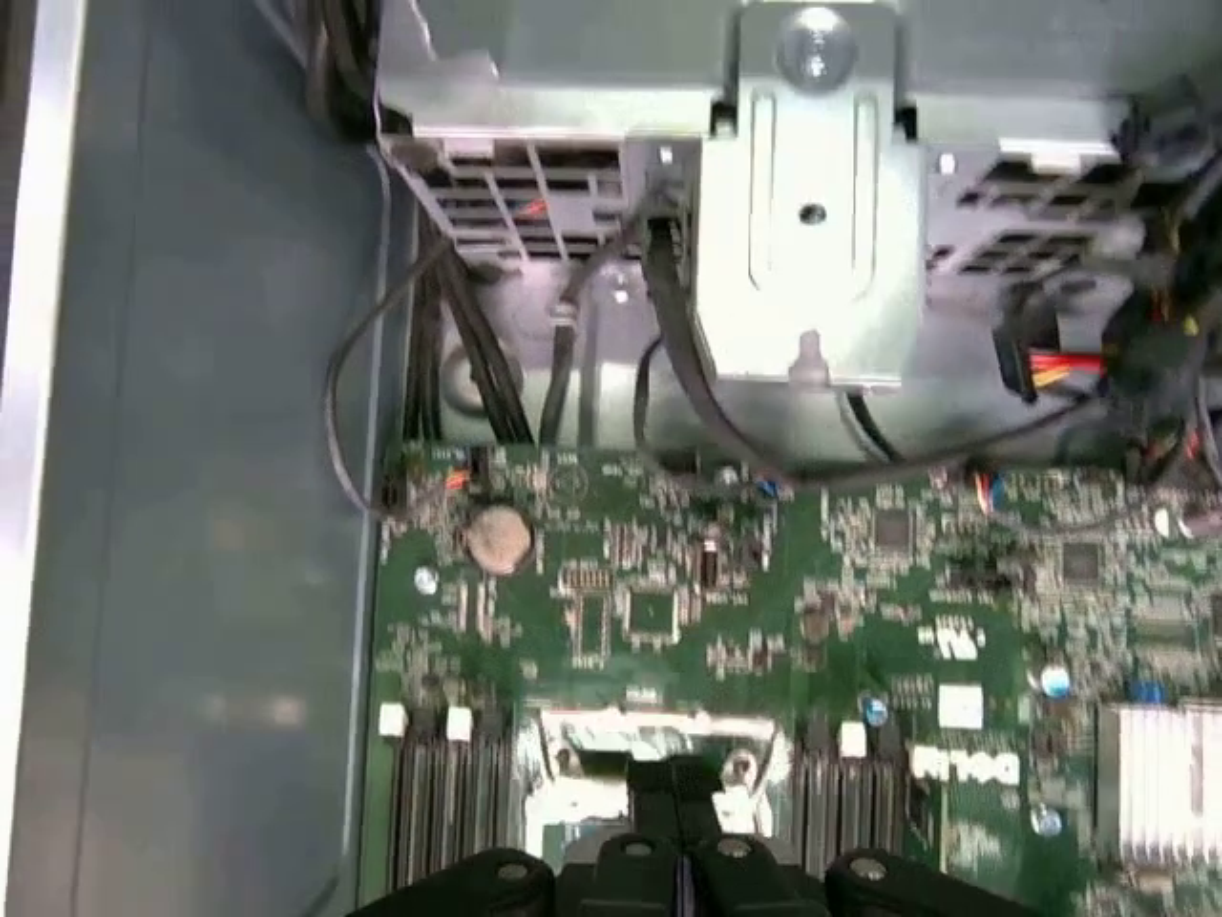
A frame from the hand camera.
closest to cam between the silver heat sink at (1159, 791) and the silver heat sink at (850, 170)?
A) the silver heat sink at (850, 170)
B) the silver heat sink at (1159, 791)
A
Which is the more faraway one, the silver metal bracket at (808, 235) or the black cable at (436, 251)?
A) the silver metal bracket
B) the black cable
B
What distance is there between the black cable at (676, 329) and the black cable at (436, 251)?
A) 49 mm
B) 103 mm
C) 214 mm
B
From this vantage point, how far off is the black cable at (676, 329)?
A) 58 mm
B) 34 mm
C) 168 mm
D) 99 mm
C
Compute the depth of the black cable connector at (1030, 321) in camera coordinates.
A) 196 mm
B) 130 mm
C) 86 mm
A
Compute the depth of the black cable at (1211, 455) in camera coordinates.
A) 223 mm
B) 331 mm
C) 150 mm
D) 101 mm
A
